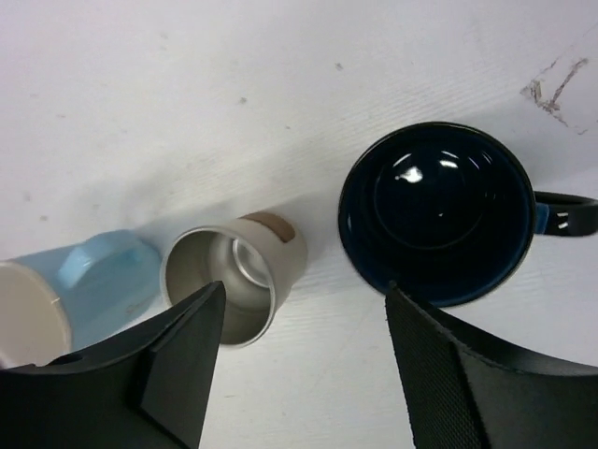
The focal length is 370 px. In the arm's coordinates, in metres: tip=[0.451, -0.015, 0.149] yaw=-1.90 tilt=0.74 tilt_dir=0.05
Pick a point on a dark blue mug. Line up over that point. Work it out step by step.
Dark blue mug: at (441, 210)
Where the gripper would land: (362, 220)
Gap right in the picture: about 0.053 m
Gap up in the picture: about 0.014 m
Picture right, in the arm's axes = (cos(yaw), sin(yaw)) = (cos(-1.90), sin(-1.90)) = (-0.323, -0.946)
Picture up, in the arm's axes = (-sin(yaw), cos(yaw)) = (0.946, -0.323)
Move = gap right * picture right + gap up * picture up = 0.053 * (-0.323, -0.946) + 0.014 * (0.946, -0.323) = (-0.004, -0.055) m
New position = tip + move = (0.451, -0.015) + (-0.004, -0.055) = (0.447, -0.070) m
Length of the move = sqrt((-0.004)^2 + (-0.055)^2) = 0.055 m
Already lined up (within 0.02 m)? 0.055 >= 0.02, so no
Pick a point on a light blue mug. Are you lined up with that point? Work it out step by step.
Light blue mug: at (69, 296)
Where the gripper would land: (362, 220)
Gap right in the picture: about -0.163 m
Gap up in the picture: about -0.039 m
Picture right, in the arm's axes = (cos(yaw), sin(yaw)) = (cos(-1.90), sin(-1.90)) = (-0.323, -0.946)
Picture up, in the arm's axes = (-sin(yaw), cos(yaw)) = (0.946, -0.323)
Move = gap right * picture right + gap up * picture up = -0.163 * (-0.323, -0.946) + (-0.039) * (0.946, -0.323) = (0.016, 0.167) m
New position = tip + move = (0.451, -0.015) + (0.016, 0.167) = (0.467, 0.152) m
Length of the move = sqrt(0.016^2 + 0.167^2) = 0.168 m
Lined up (within 0.02 m)? 0.168 >= 0.02, so no
